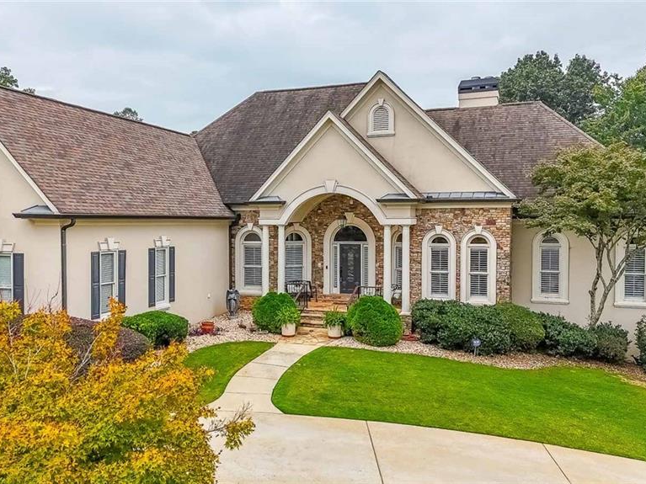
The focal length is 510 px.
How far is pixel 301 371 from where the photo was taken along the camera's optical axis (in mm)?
12922

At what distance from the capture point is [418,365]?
550 inches

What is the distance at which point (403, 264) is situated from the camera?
17.9 m

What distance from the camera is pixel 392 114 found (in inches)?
749

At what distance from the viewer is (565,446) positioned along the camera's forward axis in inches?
366

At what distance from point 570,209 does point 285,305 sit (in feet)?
30.8

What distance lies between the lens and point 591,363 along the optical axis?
53.7 feet

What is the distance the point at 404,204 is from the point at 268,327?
6.18 metres

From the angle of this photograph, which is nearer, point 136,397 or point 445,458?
point 136,397

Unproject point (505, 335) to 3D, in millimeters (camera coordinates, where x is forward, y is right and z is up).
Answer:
(15627, 5452, -2803)

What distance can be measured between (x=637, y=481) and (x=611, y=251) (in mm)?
11728

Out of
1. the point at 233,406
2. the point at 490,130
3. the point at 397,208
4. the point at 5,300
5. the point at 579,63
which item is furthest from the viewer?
the point at 579,63

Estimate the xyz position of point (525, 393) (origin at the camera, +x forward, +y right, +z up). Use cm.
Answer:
(1227, 472, -356)

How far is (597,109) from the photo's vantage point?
48.2 m

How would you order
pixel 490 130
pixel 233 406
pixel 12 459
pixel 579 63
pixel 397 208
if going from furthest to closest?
pixel 579 63 → pixel 490 130 → pixel 397 208 → pixel 233 406 → pixel 12 459

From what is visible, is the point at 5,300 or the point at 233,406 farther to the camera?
the point at 5,300

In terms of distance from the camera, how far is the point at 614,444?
963cm

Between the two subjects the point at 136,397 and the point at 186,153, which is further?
the point at 186,153

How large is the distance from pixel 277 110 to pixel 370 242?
810cm

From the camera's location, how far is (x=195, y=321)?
17983 mm

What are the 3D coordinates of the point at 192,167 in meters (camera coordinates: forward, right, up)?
(20.46, -5.37, 3.05)

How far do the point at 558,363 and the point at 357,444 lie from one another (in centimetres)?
952

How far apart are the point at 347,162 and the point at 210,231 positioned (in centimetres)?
577
